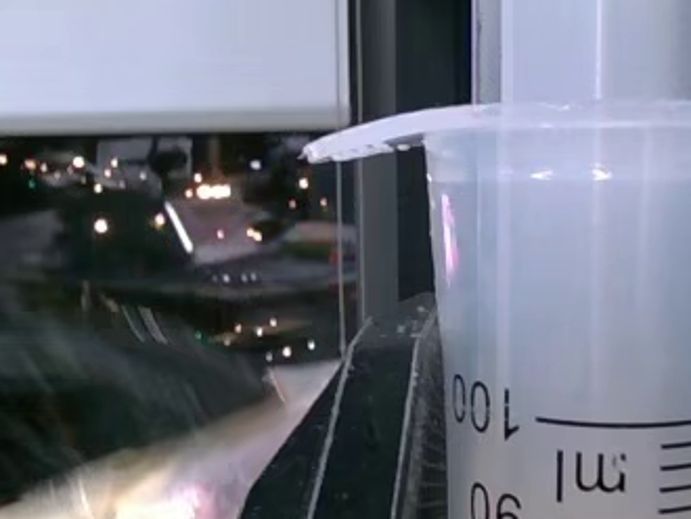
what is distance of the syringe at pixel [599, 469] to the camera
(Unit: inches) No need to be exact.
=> 3 in.
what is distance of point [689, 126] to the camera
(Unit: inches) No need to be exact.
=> 3 in.
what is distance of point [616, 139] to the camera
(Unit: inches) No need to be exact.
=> 3 in.
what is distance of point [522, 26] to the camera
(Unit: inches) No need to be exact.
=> 3 in.
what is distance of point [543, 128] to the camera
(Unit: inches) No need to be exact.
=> 3 in.
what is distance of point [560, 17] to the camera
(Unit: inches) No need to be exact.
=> 3 in.
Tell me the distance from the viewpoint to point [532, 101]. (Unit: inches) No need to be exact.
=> 3 in.
